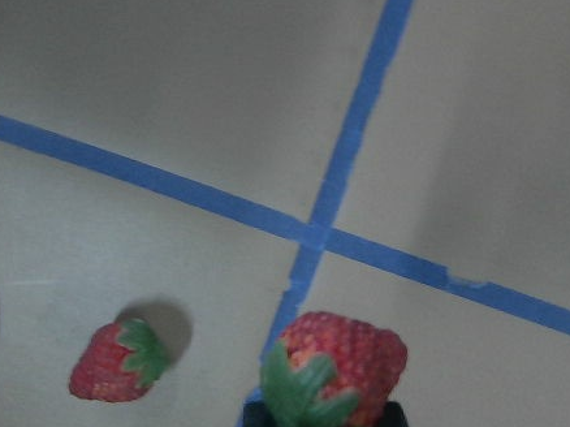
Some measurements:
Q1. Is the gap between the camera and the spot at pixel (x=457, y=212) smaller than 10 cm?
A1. no

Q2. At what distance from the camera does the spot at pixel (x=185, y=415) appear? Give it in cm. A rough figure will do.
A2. 26 cm

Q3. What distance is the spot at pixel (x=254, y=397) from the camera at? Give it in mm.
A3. 259 mm

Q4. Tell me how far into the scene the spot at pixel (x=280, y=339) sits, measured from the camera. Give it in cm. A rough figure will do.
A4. 14 cm

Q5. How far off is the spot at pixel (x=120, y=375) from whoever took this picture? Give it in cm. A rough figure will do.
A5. 23 cm

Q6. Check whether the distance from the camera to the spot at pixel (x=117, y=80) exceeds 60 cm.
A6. no

